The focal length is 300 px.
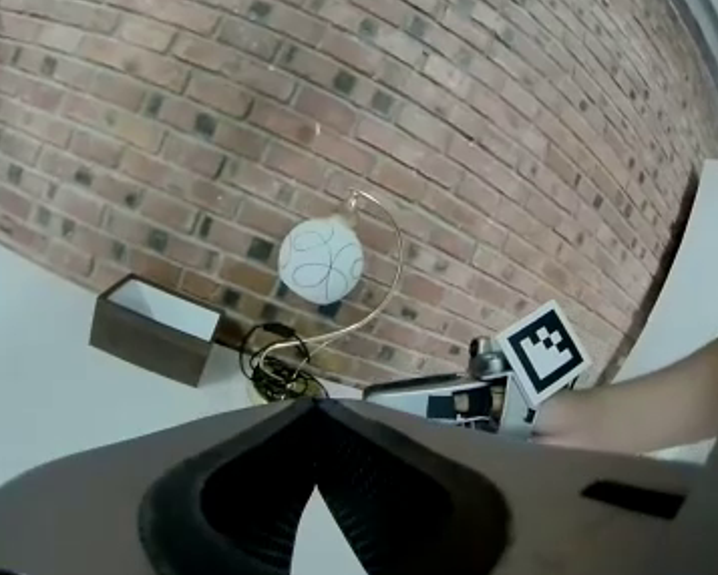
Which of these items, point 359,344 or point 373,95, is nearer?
point 373,95

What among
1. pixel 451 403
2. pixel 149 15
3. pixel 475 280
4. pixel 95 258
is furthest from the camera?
pixel 475 280

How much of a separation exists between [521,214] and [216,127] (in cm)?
68.5

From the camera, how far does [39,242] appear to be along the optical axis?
422 mm

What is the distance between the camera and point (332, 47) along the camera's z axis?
0.448 meters

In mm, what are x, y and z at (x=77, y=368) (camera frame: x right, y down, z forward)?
(-414, 137, 340)

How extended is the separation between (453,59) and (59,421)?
88.7cm

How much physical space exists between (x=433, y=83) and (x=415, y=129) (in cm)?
10.3

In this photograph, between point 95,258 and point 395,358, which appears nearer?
point 95,258

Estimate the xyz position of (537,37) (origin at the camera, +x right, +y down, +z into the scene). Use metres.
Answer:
(0.440, -0.559, 0.526)

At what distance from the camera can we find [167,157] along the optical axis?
0.447 meters

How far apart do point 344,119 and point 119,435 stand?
0.616 meters

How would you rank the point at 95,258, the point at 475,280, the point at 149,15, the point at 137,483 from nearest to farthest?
the point at 137,483 < the point at 149,15 < the point at 95,258 < the point at 475,280

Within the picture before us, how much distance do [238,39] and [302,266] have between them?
426mm

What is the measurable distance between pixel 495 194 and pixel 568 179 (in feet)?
0.786

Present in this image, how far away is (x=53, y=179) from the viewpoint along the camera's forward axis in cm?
39.1

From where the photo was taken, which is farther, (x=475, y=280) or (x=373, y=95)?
(x=475, y=280)

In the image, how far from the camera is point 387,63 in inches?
18.99

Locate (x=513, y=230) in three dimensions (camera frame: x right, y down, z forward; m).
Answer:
(0.369, -0.128, 0.685)

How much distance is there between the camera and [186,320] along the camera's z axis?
516 mm

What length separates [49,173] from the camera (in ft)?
1.261

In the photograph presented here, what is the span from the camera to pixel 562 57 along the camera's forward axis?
55.8 centimetres

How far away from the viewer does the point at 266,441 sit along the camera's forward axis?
0.246 ft
